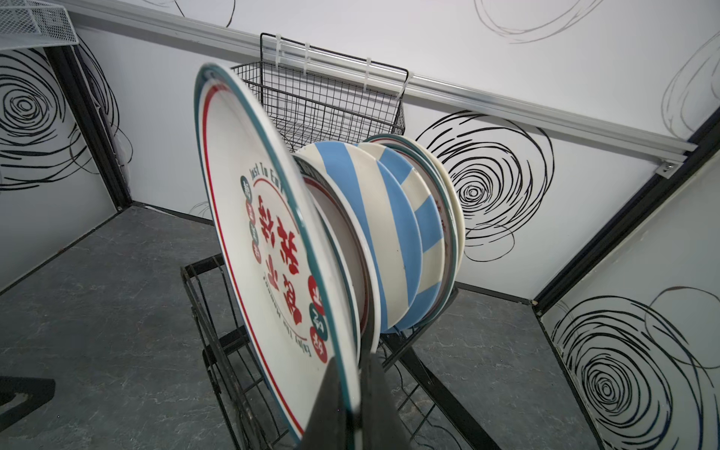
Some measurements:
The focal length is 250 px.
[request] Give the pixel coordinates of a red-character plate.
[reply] 256,233
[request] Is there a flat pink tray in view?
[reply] no
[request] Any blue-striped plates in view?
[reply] yes
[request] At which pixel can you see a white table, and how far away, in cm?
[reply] I don't see the white table anywhere in the frame.
